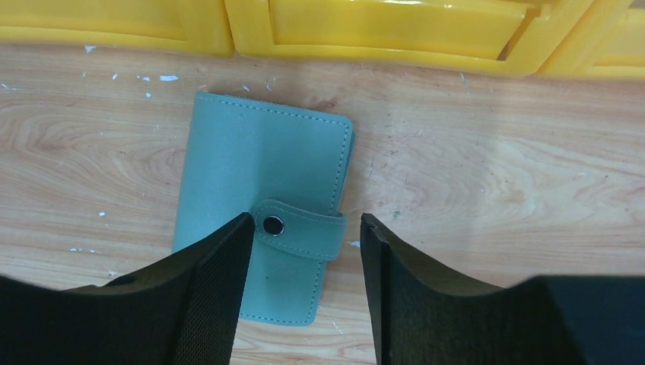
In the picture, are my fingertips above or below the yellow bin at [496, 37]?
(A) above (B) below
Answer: B
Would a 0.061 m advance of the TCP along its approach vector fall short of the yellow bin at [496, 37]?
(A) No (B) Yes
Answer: A
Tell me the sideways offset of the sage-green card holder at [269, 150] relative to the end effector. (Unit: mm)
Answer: 16 mm left
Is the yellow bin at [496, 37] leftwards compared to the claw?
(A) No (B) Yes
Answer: A
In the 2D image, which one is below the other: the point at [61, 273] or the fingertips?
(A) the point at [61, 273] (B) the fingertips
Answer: A
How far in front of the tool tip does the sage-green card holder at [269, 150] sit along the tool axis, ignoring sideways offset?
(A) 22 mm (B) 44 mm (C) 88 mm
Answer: A
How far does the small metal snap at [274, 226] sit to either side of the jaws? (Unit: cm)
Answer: 1.4 cm left
